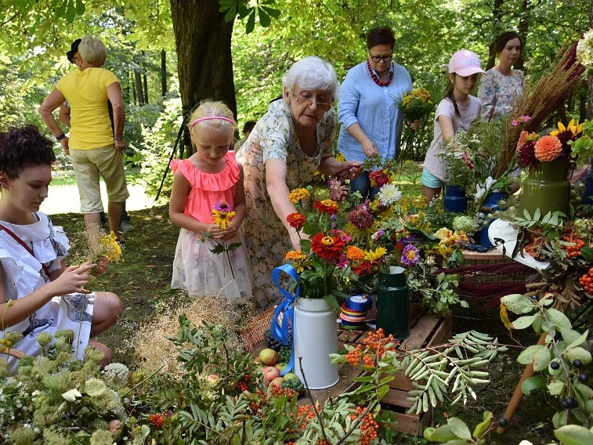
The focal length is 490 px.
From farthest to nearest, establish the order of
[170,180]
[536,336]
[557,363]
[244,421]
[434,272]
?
[170,180]
[536,336]
[434,272]
[244,421]
[557,363]

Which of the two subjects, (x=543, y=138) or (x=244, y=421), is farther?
(x=543, y=138)

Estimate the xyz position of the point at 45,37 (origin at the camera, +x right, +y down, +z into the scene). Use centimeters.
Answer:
(-308, -228, 598)

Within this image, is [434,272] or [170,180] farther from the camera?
[170,180]

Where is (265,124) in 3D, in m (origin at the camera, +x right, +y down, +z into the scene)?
(-0.15, -0.48, 2.37)

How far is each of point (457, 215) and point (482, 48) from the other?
35.4 ft

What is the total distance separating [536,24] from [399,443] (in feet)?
32.0

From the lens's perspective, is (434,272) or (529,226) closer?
(529,226)

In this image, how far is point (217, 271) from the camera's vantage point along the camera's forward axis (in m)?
2.62

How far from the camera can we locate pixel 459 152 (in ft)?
9.18

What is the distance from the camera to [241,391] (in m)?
1.42

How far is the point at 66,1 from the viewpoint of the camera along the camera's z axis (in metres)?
3.16

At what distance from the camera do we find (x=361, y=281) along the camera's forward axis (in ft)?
6.53

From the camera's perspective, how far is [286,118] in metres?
2.31

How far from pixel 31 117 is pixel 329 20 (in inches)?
584

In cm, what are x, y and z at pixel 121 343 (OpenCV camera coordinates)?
(-105, 73, 292)

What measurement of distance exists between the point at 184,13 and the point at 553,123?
3553mm

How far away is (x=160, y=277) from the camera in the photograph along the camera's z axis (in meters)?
4.20

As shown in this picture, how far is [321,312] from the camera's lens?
1.59 m

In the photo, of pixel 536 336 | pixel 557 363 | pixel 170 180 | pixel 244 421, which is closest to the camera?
pixel 557 363

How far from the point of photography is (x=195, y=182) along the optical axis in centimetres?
250

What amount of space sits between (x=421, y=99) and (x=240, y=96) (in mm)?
7695

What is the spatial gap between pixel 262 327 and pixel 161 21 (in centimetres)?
595
